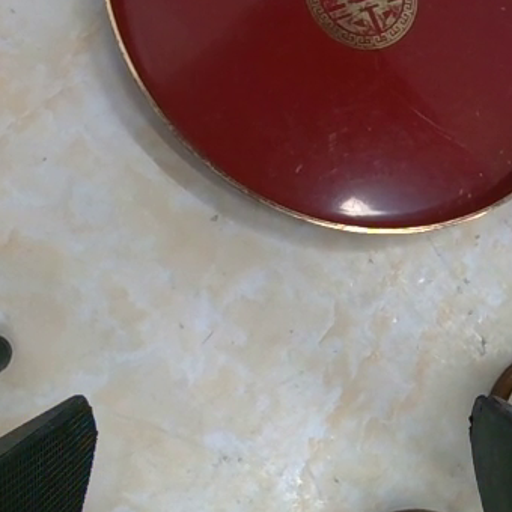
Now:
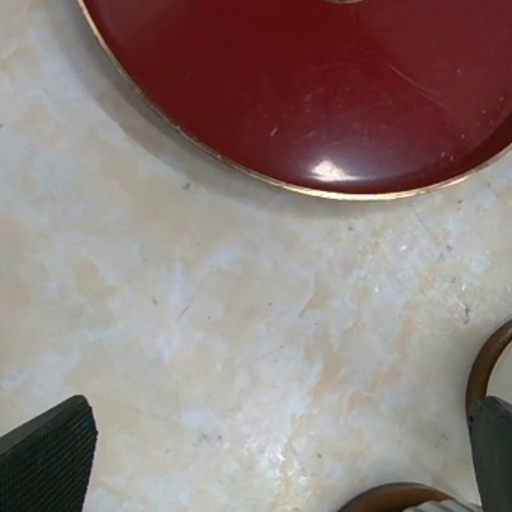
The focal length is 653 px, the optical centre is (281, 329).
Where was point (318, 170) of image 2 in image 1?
[340, 205]
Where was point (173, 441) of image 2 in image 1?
[195, 461]
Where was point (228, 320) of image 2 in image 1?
[250, 345]
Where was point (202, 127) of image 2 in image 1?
[231, 163]
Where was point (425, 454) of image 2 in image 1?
[441, 482]
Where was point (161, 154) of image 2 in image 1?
[192, 187]
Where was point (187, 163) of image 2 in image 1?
[216, 196]
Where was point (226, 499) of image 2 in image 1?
out of view
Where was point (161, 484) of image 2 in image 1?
[182, 502]
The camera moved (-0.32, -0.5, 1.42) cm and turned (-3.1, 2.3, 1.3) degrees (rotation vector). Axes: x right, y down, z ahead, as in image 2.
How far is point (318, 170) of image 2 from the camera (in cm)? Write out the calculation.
In image 1: (340, 205)
Lens distortion: small
With the camera's turn undone = (340, 205) rotated by (3.1, -2.3, -1.3) degrees = (311, 167)
Disparity in x = 311 - 318 = -7 px, too small to triangulate
Estimated depth ≈ 35.9 cm
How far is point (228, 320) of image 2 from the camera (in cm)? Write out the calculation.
In image 1: (250, 345)
Lens distortion: small
With the camera's turn undone = (250, 345) rotated by (3.1, -2.3, -1.3) degrees = (224, 311)
Disparity in y = 311 - 320 = -9 px, too small to triangulate
Estimated depth ≈ 35.3 cm
